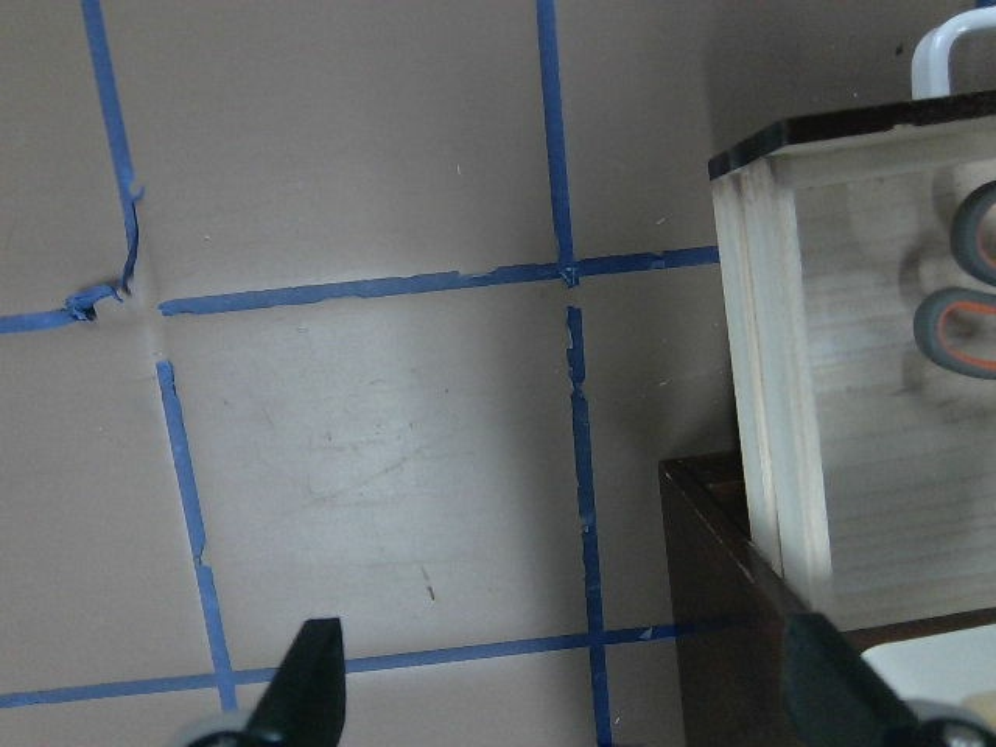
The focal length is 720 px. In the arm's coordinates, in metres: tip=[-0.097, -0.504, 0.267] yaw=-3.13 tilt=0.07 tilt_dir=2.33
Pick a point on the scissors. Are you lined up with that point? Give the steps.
Scissors: pixel (936, 312)
Where the gripper would land: (504, 397)
Gap right in the image ~ 0.181 m
Gap up in the image ~ 0.055 m
Image right, in the arm's axes = (cos(yaw), sin(yaw)) = (cos(-3.13), sin(-3.13)) = (-1.000, -0.012)
Image up, in the arm's axes = (-sin(yaw), cos(yaw)) = (0.012, -1.000)
Move = gap right * image right + gap up * image up = 0.181 * (-1.000, -0.012) + 0.055 * (0.012, -1.000) = (-0.180, -0.057) m
Goal = tip + move = (-0.097, -0.504) + (-0.180, -0.057) = (-0.277, -0.561) m
Distance to move = sqrt((-0.180)**2 + (-0.057)**2) = 0.189 m
Lined up (within 0.02 m)? 0.189 >= 0.02, so no
